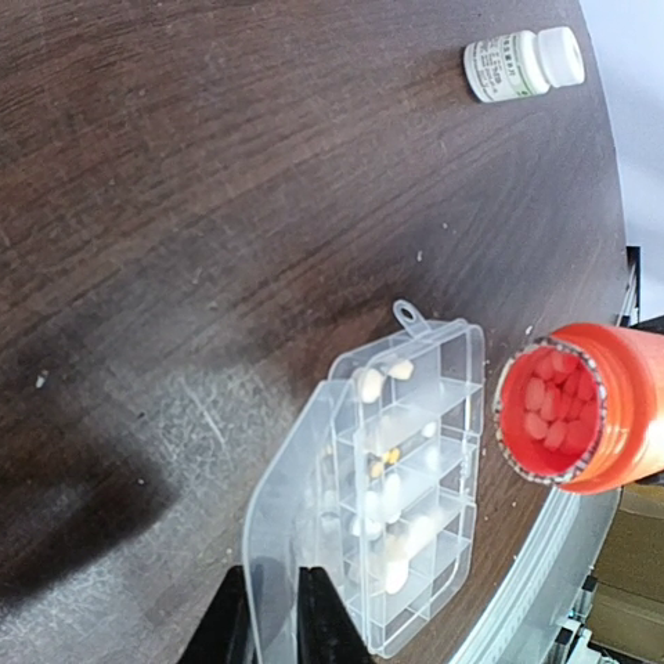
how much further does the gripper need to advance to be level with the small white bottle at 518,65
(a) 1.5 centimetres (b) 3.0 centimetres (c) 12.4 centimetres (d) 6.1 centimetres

(c) 12.4 centimetres

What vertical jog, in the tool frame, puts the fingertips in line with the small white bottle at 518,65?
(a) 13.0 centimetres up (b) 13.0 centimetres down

(a) 13.0 centimetres up

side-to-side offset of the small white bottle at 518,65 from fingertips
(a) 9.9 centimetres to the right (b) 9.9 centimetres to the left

(a) 9.9 centimetres to the right

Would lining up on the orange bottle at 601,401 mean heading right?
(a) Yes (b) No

(a) Yes

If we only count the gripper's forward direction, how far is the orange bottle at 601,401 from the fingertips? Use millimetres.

19 millimetres

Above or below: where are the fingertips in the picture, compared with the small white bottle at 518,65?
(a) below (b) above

(a) below

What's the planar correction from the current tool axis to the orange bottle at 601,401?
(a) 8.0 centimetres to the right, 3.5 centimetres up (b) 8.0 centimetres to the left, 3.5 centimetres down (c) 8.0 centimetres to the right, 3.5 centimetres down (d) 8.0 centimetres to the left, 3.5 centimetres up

(a) 8.0 centimetres to the right, 3.5 centimetres up

